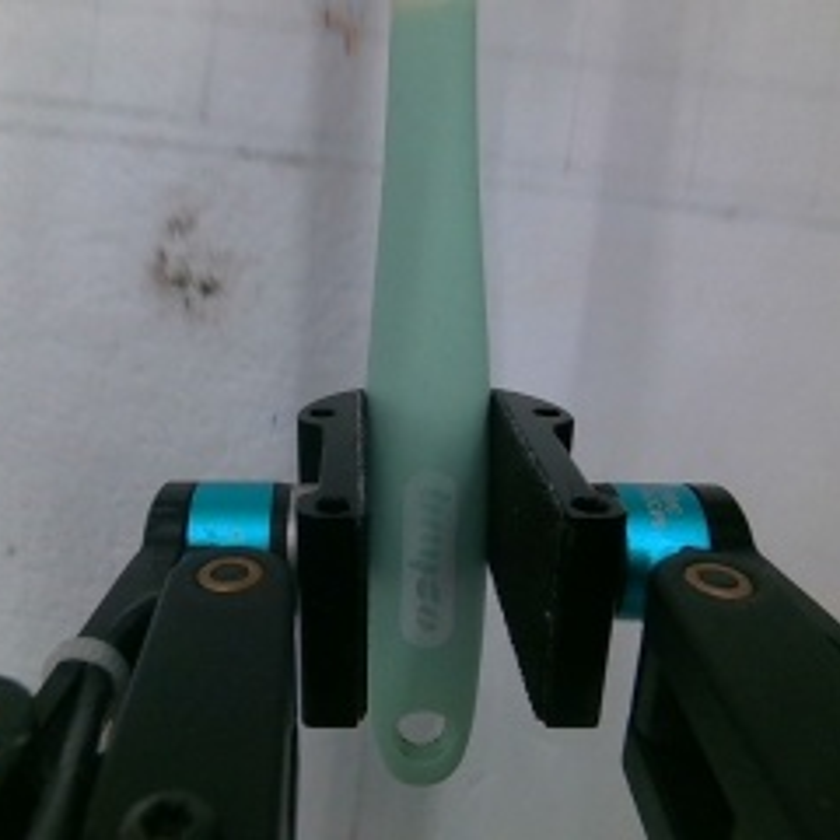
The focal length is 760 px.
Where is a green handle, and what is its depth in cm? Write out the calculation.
Location: (428, 348)
Endpoints: (369, 392), (488, 392)
Span in pixels = 488 − 369 = 119 px
Real span ≈ 1.8 cm
Depth = focal length × real span ÷ span in pixels = 760 × 1.8 ÷ 119 = 11.5 cm
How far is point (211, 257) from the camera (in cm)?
14.9
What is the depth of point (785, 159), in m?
0.145
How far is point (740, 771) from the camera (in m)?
0.053
